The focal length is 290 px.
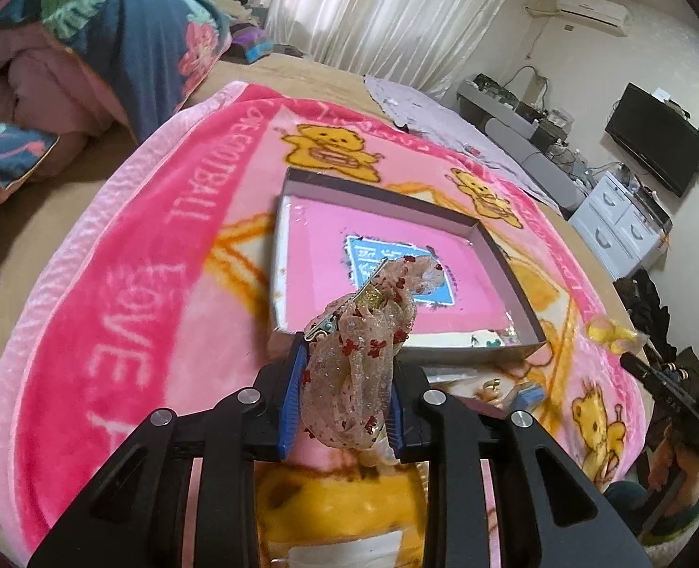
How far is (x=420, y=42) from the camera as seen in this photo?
1.945 metres

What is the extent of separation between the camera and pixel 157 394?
0.155 metres

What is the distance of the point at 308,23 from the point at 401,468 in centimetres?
283.2

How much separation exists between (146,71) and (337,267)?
34.7 centimetres

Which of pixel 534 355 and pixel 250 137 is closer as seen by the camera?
pixel 534 355

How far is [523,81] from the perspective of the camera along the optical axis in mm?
2199

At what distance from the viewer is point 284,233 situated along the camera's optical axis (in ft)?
0.990

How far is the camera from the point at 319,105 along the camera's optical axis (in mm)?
565

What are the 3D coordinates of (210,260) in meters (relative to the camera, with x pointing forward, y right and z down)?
(0.246, -0.127, -0.020)

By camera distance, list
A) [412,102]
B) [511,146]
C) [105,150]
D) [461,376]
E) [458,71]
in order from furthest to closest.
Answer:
1. [458,71]
2. [511,146]
3. [412,102]
4. [105,150]
5. [461,376]

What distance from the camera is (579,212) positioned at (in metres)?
1.365

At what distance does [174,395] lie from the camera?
0.525 feet

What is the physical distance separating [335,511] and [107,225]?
323 millimetres

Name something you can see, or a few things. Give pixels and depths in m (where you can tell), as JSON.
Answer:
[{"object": "sheer beige bow hair clip", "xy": [364, 349]}, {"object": "shallow box", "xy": [293, 254], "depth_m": 0.286}]

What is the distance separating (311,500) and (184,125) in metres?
0.472

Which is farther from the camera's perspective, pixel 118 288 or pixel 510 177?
pixel 510 177

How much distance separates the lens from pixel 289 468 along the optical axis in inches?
6.16

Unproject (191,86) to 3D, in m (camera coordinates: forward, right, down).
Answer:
(0.328, -0.245, -0.306)
